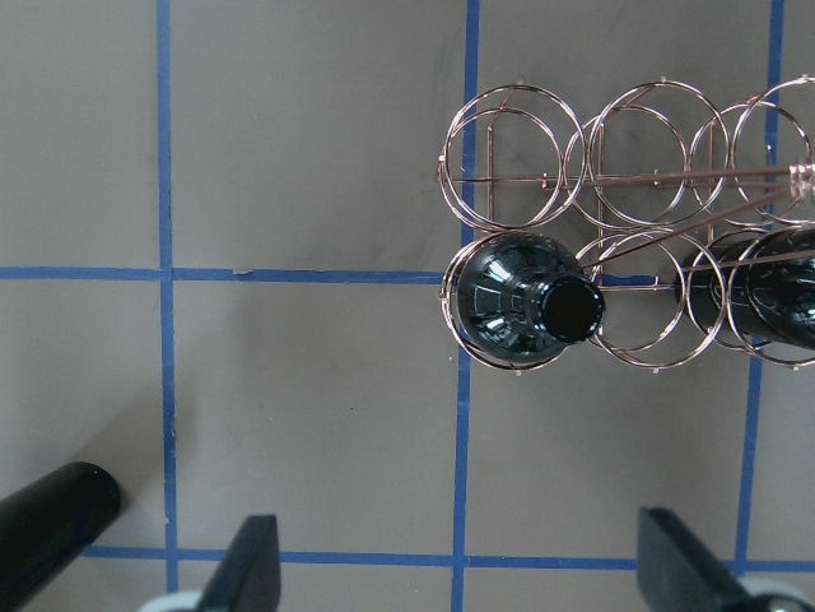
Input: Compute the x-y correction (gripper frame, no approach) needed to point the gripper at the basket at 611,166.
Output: 14.8 cm to the right, then 14.1 cm up
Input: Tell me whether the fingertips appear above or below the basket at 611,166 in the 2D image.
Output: below
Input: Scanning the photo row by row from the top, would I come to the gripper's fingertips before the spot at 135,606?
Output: yes
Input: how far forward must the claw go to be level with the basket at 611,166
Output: roughly 32.4 cm
